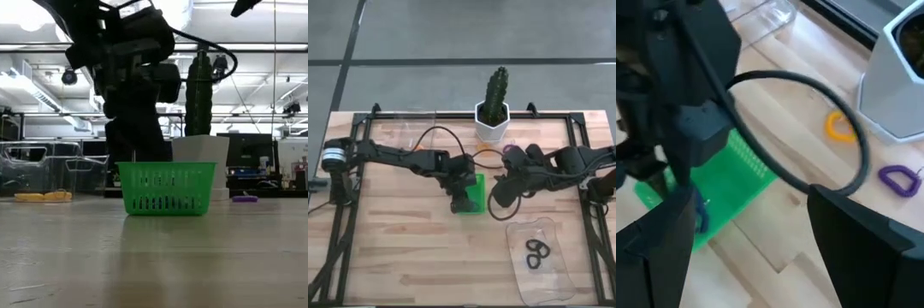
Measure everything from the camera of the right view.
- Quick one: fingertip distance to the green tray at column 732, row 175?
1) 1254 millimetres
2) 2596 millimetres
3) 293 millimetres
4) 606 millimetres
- 3
